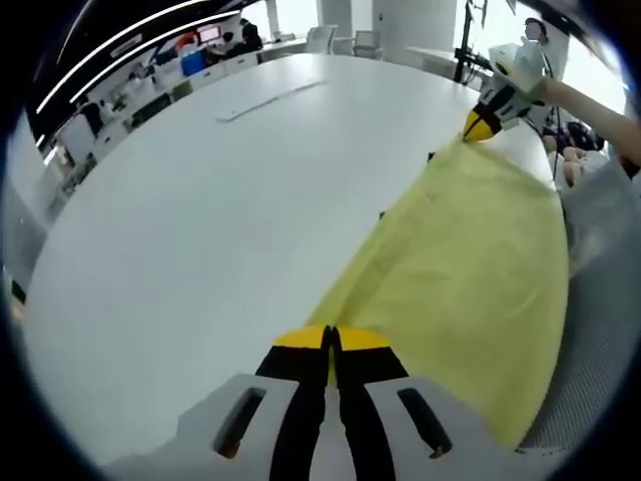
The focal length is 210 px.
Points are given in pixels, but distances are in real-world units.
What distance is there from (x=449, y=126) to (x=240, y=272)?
1.223ft

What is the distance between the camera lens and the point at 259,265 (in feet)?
0.525

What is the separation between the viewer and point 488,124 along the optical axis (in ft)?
0.681

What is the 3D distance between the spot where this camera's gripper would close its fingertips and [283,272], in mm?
50

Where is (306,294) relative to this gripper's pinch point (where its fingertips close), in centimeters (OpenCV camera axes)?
(-1.3, -0.9, 2.1)

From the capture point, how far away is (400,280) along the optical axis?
0.141 m

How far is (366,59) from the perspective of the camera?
0.673 metres

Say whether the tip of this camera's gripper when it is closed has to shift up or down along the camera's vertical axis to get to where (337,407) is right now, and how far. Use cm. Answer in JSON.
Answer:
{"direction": "down", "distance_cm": 5.6}

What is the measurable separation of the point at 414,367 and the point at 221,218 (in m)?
0.204

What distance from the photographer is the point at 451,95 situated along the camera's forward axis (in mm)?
406

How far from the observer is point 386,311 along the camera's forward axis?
13.0 centimetres

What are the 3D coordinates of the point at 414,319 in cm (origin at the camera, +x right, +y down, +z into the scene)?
(5.6, 5.6, 12.4)

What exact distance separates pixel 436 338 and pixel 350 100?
39.4 cm

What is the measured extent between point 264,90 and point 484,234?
543mm

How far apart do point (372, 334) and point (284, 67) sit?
878 mm

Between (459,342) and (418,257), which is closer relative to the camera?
(459,342)

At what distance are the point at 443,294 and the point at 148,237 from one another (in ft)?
0.984

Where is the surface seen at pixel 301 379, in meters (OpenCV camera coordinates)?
(-0.009, 0.051, 0.062)

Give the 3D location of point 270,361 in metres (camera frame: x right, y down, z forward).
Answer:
(-0.023, 0.050, 0.071)

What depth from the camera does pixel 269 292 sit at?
14.7cm

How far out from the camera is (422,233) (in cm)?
16.2

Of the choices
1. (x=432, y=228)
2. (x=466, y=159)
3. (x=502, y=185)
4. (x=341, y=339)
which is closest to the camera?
(x=341, y=339)

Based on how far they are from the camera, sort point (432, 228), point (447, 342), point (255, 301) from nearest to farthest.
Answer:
point (447, 342) < point (255, 301) < point (432, 228)

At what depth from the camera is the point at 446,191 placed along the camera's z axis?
18.9 centimetres

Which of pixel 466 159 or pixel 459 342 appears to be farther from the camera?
pixel 466 159

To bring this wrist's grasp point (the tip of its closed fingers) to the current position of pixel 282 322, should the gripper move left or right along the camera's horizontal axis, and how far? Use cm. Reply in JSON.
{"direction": "left", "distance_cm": 2.9}

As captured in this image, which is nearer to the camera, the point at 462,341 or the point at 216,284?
the point at 462,341
